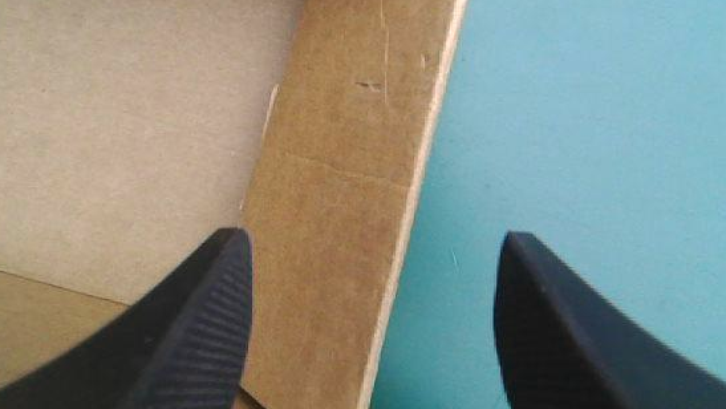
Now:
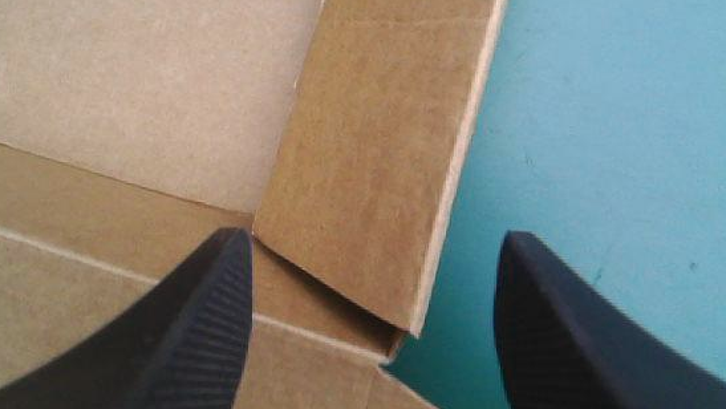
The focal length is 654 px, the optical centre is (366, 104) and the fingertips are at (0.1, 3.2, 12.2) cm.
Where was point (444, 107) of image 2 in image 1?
[372, 263]
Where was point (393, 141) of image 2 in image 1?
[329, 286]
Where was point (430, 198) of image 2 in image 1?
[361, 348]
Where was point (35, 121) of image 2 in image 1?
out of view
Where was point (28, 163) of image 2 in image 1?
out of view
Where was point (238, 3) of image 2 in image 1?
[181, 117]
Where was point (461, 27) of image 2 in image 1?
[386, 189]
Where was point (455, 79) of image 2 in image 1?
[382, 238]
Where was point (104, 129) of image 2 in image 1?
[52, 240]
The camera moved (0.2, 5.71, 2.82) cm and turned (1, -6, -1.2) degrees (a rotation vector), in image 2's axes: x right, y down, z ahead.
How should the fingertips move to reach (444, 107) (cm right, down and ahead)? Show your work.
In image 1: (372, 263)
Lens distortion: small
With the camera's turn undone = (372, 263) rotated by (-1, 6, 1.2) degrees = (437, 277)
Shift in y = 277 - 107 = 170 px
Pixels from centre = 277 - 104 = 173 px
Depth = (focal length · move down - pixels from centre · move ahead) / shift = (654 · 5.71 - 173 · 2.82) / 170 = (3734.34 - 487.86) / 170 = 3246.48 / 170 = 19.1 cm
Right of the camera = (x - centre x) · depth / focal length = (444 - 366) · 19.1 / 654 = 2.3 cm
Down from the camera = (y - centre y) · depth / focal length = (107 - 104) · 19.1 / 654 = 0.1 cm
Offset = (right, down, depth) - fingertips = (2.3, 0.1, 19.1) - (0.1, 3.2, 12.2) = (2.2, -3.1, 6.9) cm
Is that point where the fingertips would close? no
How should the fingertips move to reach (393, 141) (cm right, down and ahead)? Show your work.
In image 1: (329, 286)
Lens distortion: small
With the camera's turn undone = (329, 286) rotated by (-1, 6, 1.2) degrees = (394, 298)
Shift in y = 298 - 141 = 157 px
Pixels from centre = 298 - 104 = 194 px
Depth = (focal length · move down - pixels from centre · move ahead) / shift = (654 · 5.71 - 194 · 2.82) / 157 = (3734.34 - 547.08) / 157 = 3187.26 / 157 = 20.3 cm
Right of the camera = (x - centre x) · depth / focal length = (393 - 366) · 20.3 / 654 = 0.8 cm
Down from the camera = (y - centre y) · depth / focal length = (141 - 104) · 20.3 / 654 = 1.1 cm
Offset = (right, down, depth) - fingertips = (0.8, 1.1, 20.3) - (0.1, 3.2, 12.2) = (0.7, -2.1, 8.1) cm
Is that point where the fingertips would close? no
